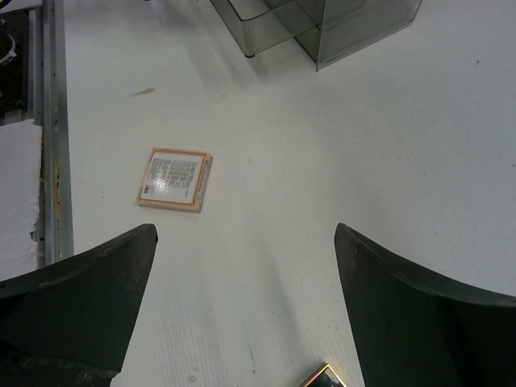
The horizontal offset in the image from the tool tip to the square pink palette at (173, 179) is 88 mm to the left.
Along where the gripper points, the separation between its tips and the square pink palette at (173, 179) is 155 mm.
